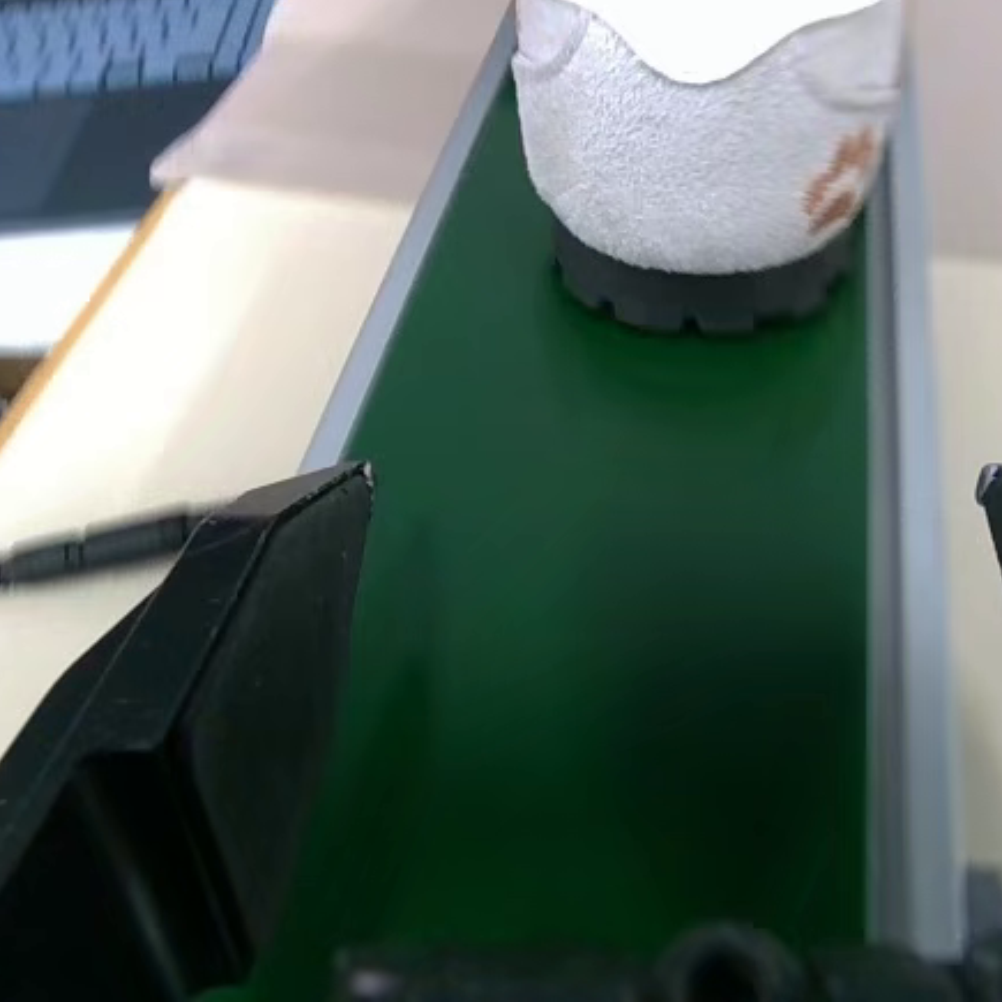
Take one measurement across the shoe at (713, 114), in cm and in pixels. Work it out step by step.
Physical size ≈ 5.8 cm
Edges: (519, 114), (894, 114)
Size in pixels = 894 - 519 = 375 px
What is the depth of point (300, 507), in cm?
8.6
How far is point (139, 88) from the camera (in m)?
0.470
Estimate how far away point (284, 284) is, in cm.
27.0
